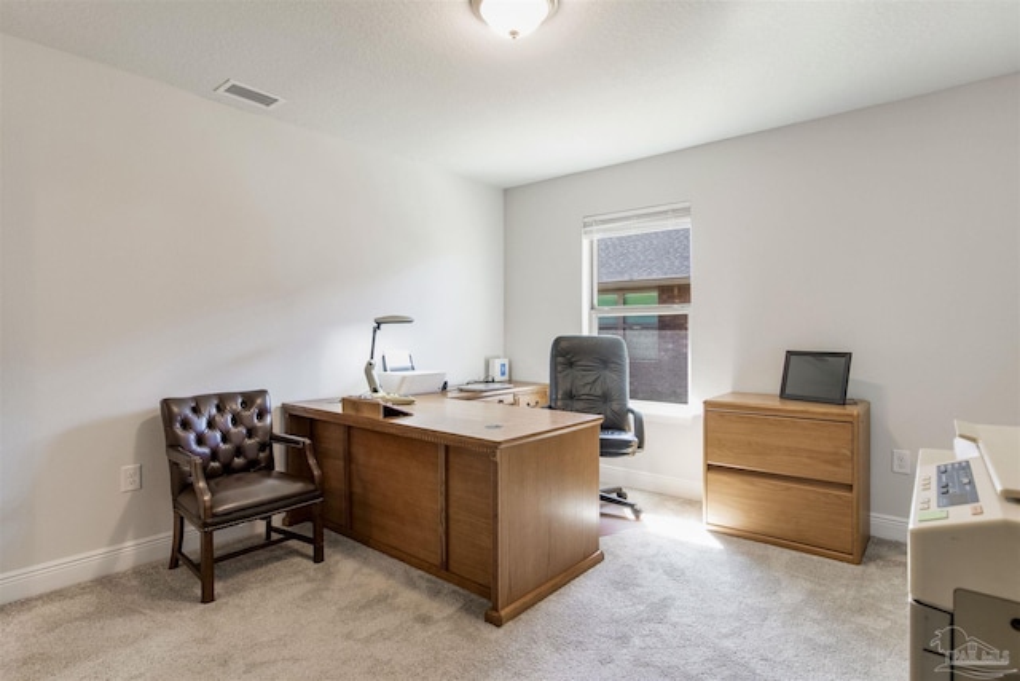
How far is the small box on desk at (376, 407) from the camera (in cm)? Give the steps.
Edges: (340, 404), (412, 413)
True size ≈ 38.0 cm
Size in the image = √((412 - 340)² + (413 - 404)²) = 73 px
Focal length ≈ 520 px
Distance from the camera = focal length · true size / size in the image = 520 · 38.0 / 73 = 270.7 cm
